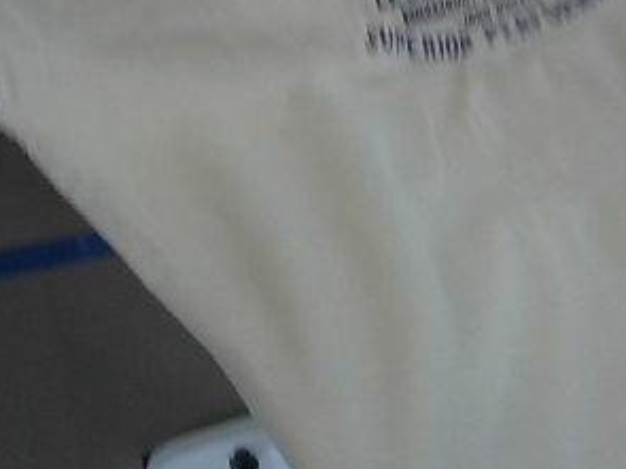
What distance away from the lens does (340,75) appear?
0.351 metres

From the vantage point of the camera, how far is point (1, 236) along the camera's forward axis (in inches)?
13.49

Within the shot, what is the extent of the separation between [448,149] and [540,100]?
49 millimetres

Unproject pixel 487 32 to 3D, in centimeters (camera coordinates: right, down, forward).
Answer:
(6.7, -7.8, 37.7)

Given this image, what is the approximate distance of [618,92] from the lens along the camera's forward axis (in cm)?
39.0

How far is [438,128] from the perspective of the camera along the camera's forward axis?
1.182 feet

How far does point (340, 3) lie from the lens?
1.179 feet

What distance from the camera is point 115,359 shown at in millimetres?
359

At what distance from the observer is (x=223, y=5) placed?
34.4 centimetres

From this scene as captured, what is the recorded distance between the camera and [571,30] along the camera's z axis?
38.8 cm

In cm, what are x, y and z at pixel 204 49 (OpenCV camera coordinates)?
(-3.8, -6.4, 33.9)

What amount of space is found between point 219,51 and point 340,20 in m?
0.049

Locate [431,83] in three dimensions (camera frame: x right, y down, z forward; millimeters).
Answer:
(44, -56, 366)

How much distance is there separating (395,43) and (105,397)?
167mm

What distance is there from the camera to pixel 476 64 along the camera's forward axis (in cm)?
37.5

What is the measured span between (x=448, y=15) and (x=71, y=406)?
0.657ft
